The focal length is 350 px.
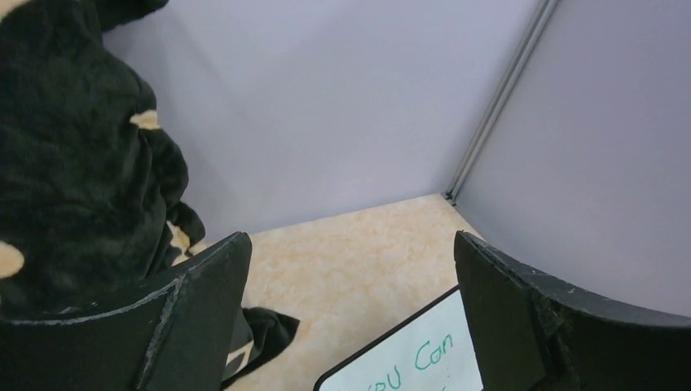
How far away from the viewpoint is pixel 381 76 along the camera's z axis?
27.43 inches

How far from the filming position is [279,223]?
0.83m

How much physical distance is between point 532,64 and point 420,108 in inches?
11.15

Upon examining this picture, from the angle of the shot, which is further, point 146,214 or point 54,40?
point 146,214

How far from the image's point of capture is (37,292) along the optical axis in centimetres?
31.4

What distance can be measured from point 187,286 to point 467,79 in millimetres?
841

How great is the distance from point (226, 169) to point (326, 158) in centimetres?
21.1

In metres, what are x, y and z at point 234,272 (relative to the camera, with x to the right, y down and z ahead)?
(-0.042, 0.028, 0.126)

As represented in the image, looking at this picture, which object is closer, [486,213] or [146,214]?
[146,214]

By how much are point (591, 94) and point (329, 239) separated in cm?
63.5

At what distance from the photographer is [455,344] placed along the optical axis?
53.0 centimetres

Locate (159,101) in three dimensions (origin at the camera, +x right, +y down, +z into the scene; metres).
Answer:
(-0.293, -0.144, 0.533)

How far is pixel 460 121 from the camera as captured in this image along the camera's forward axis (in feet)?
2.96

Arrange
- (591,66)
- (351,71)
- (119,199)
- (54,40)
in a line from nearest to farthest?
(54,40)
(119,199)
(351,71)
(591,66)

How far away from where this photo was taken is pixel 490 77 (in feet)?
2.78

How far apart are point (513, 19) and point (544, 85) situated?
161 millimetres

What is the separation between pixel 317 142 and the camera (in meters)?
0.73

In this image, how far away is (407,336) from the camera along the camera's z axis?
1.530ft

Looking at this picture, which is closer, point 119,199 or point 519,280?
point 519,280

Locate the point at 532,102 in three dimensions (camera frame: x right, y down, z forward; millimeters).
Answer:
(430, -221, 828)

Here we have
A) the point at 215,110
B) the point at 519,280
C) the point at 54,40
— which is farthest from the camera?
the point at 215,110

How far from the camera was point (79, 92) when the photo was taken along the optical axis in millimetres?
344

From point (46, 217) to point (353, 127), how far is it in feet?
1.76
